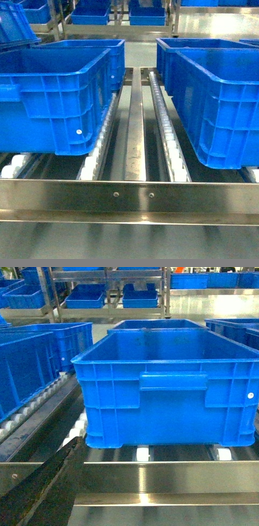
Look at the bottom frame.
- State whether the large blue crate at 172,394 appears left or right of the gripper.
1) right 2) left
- 1) right
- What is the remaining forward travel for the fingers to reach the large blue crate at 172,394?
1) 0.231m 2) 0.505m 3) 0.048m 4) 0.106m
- 1) 0.231m
